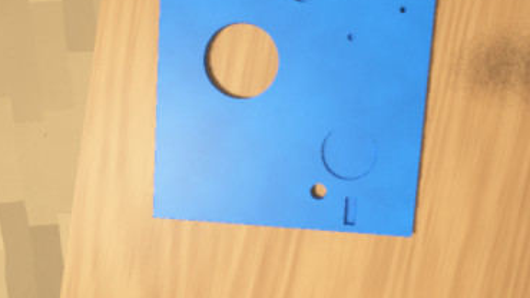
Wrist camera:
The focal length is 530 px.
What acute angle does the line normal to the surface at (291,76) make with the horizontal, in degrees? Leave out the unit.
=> 90
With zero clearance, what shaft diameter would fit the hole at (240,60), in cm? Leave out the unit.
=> 5.2
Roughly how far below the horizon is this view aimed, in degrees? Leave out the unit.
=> 81
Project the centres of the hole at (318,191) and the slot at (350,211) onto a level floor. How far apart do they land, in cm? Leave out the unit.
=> 2.6
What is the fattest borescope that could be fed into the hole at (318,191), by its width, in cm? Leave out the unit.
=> 1.2
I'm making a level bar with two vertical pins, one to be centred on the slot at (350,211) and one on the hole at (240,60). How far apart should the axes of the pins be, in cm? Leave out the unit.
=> 12.8
